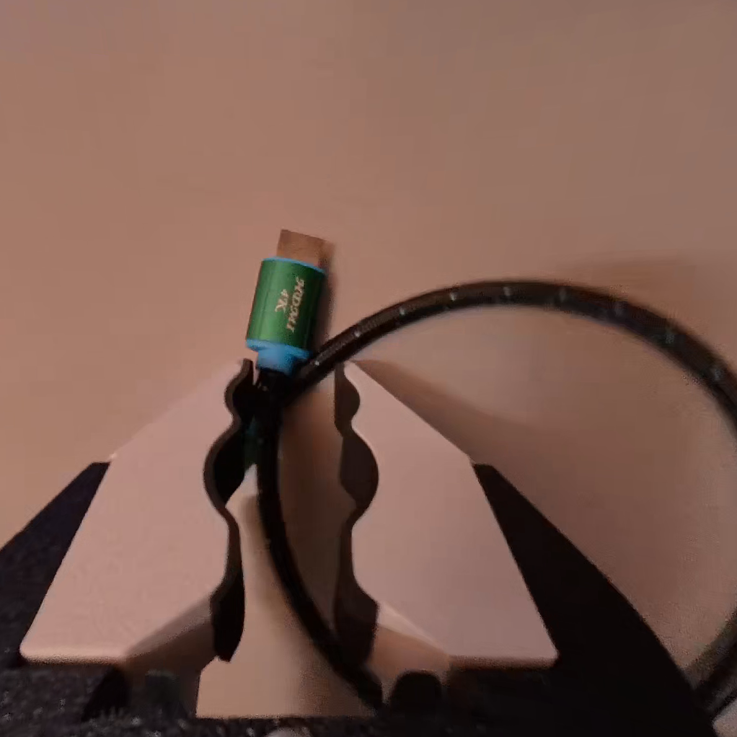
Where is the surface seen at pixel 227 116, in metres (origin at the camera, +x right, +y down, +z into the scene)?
(-0.050, -0.082, 0.169)

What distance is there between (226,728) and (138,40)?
0.21 metres

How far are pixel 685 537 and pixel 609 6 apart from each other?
0.483 feet

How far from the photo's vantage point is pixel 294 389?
0.15m

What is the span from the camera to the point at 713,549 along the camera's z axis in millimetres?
144

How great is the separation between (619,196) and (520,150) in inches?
1.18

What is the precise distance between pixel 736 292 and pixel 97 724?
0.562 feet

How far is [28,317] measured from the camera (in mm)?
166

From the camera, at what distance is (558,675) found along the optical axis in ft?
0.21

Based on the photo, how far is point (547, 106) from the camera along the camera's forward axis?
0.530 ft

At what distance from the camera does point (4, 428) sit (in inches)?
6.34

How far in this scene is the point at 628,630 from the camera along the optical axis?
7.0 cm

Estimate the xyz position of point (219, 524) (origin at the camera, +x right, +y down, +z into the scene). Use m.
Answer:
(-0.025, 0.026, 0.077)

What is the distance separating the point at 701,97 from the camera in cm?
15.9

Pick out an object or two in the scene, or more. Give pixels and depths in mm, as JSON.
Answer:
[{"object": "green HDMI plug", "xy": [286, 304], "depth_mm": 147}, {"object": "beige table", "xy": [81, 82], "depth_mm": 174}]
